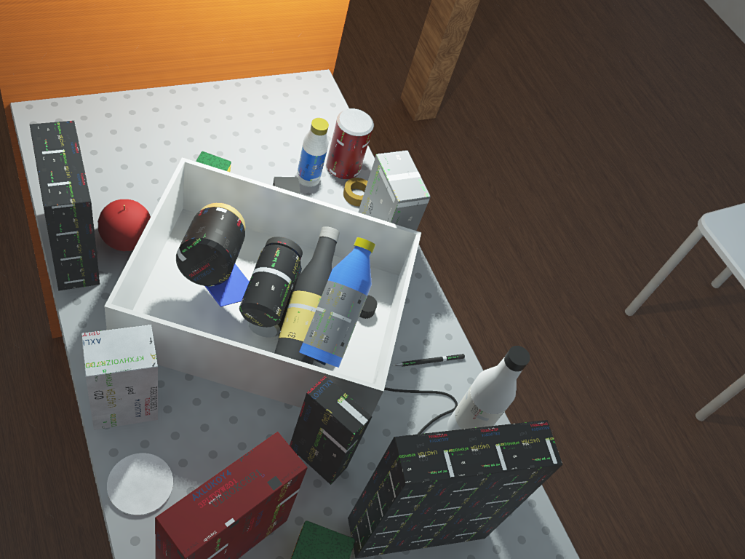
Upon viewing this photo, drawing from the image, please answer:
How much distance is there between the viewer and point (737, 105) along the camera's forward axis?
3310mm

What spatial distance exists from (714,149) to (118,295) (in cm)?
265.7

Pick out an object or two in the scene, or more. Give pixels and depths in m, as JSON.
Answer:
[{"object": "pen", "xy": [431, 360], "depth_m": 1.290}, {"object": "bottle", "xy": [490, 393], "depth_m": 1.105}]

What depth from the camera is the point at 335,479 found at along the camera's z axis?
3.735 feet

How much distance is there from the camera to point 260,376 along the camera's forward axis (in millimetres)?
1153

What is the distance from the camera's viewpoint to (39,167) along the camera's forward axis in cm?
110.2

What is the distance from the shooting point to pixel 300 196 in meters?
1.280

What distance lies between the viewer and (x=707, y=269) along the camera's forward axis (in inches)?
107.15

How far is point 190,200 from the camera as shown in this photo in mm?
1342

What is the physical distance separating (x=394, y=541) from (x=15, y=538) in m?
1.112

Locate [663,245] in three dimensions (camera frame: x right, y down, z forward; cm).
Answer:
(99.7, -11.6, 274.2)

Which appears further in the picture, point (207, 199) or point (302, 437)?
point (207, 199)

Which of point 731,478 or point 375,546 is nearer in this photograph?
point 375,546

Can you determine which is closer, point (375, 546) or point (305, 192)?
point (375, 546)

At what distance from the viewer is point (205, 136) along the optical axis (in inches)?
57.97

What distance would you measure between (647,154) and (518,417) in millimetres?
1312

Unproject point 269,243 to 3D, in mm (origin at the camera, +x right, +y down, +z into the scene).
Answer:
(-157, -55, 1218)

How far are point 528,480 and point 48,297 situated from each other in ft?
4.524
